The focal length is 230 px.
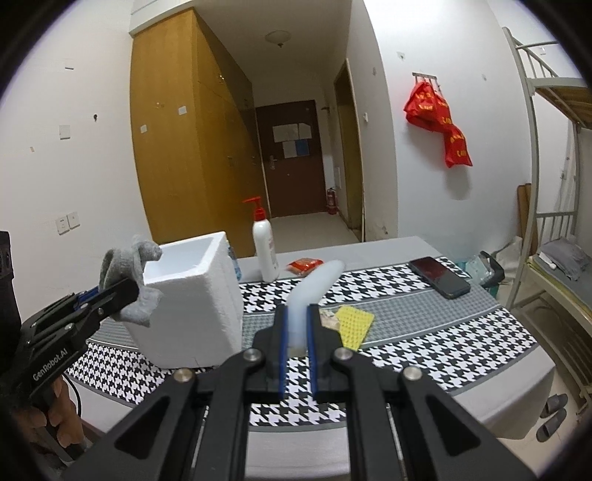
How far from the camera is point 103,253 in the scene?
103.4 centimetres

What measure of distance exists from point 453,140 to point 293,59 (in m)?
2.757

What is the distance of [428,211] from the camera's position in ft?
4.537

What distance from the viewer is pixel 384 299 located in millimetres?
419

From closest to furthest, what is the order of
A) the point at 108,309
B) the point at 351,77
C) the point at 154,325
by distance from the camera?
the point at 108,309 → the point at 154,325 → the point at 351,77

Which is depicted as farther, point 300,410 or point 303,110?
point 303,110

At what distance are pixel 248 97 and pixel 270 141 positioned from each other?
918mm

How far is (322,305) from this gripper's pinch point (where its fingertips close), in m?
0.317

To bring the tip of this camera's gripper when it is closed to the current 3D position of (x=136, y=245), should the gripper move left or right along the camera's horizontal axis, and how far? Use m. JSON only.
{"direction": "left", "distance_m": 0.149}

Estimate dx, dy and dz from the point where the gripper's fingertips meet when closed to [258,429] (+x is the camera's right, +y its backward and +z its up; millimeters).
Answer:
(-47, -81, -178)

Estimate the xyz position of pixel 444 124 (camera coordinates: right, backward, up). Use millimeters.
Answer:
(936, -1031, 806)

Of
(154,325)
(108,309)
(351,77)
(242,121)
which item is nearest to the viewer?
(108,309)

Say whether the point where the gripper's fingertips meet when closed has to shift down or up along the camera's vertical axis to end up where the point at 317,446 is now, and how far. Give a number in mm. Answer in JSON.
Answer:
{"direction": "down", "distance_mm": 180}

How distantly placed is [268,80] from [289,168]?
1.737m

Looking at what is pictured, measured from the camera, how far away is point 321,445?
0.601 ft

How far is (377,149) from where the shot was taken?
156.0 centimetres

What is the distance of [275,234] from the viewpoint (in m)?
3.301

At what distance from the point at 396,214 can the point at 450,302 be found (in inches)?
46.72

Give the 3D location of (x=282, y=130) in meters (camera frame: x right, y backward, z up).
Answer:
(-0.249, -3.551, 2.112)

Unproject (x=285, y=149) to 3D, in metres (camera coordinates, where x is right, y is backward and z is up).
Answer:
(-0.198, -3.685, 1.790)

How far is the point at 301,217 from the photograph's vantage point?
398.9 cm

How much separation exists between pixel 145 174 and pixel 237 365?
1857 millimetres

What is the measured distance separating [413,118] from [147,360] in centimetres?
162.1

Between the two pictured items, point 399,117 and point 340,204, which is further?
point 340,204

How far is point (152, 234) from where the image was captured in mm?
1591

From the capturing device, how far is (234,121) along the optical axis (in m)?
2.171

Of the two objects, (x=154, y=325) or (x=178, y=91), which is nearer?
(x=154, y=325)
